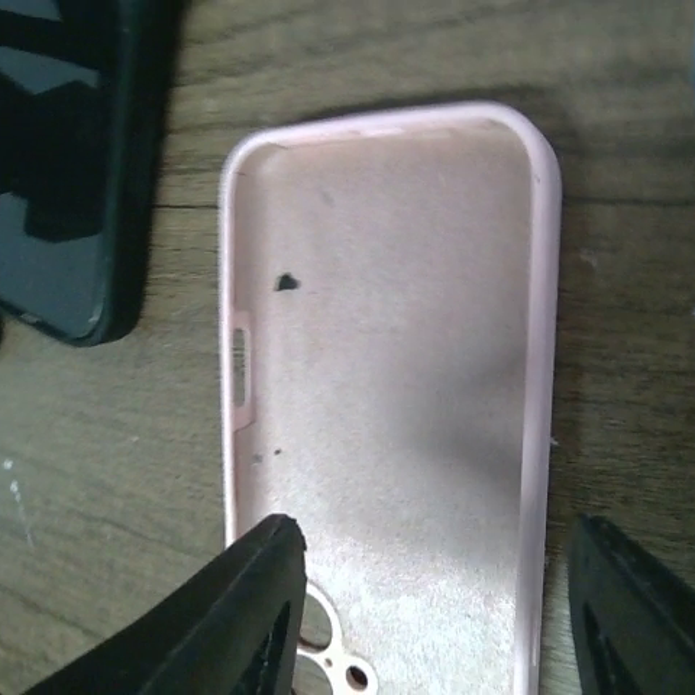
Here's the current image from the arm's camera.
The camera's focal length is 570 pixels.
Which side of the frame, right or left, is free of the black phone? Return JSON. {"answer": "right"}
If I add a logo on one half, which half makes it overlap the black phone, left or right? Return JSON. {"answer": "left"}
